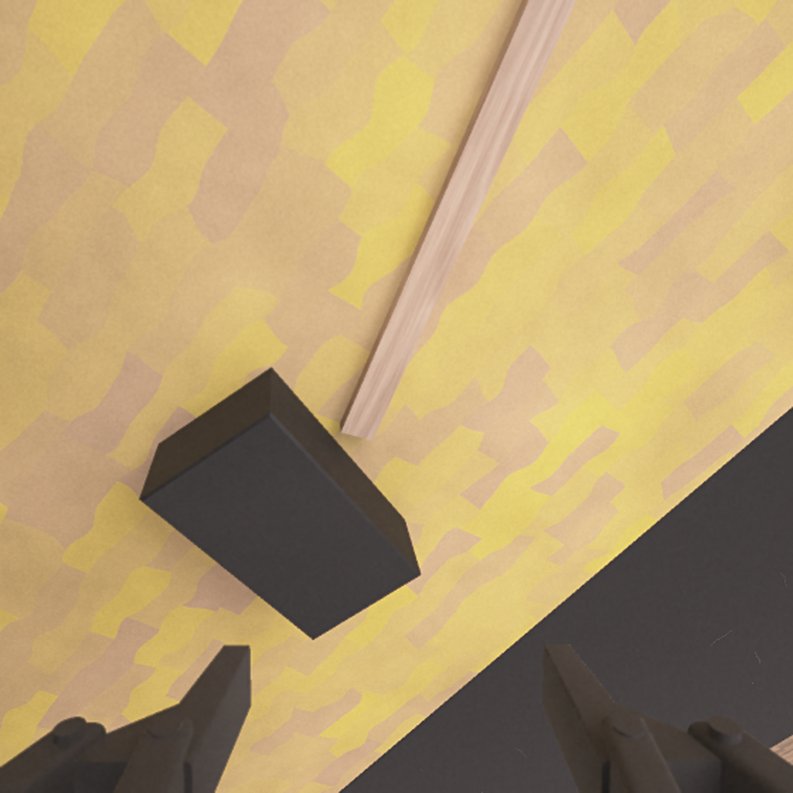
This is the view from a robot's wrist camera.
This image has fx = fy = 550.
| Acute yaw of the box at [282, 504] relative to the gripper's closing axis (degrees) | 58° |
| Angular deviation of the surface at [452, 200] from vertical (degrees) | 89° |
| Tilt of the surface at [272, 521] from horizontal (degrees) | 0° |
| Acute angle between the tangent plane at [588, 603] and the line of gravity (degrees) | 90° |
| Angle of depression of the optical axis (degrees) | 60° |
